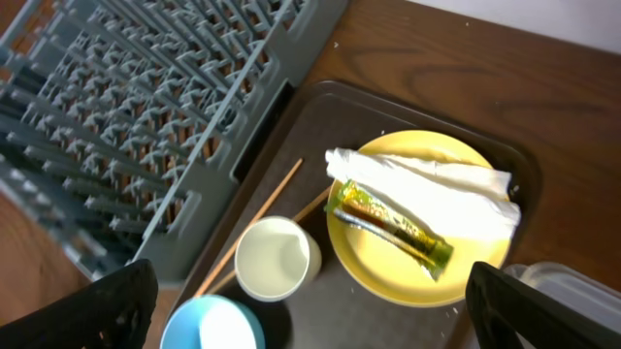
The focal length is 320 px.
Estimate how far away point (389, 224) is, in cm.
33.9
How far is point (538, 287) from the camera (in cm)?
22.0
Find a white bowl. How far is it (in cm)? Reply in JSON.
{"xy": [277, 253], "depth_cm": 34.6}
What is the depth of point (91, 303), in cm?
6.9
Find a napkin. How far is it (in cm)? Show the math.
Pixel: (449, 194)
Edges: (418, 220), (426, 161)
Size in pixels = √((426 − 418)² + (220 − 161)²) = 60 px
Actual size ≈ 6.6 cm
Depth = focal length × actual size ÷ size in pixels = 320 × 6.6 ÷ 60 = 35.2 cm
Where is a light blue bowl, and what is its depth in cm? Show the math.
Pixel: (210, 314)
Edges: (169, 322), (258, 322)
Size in pixels = 258 − 169 = 89 px
Actual size ≈ 10.2 cm
Depth = focal length × actual size ÷ size in pixels = 320 × 10.2 ÷ 89 = 36.7 cm
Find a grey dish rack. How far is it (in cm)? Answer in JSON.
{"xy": [146, 83], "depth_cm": 50.4}
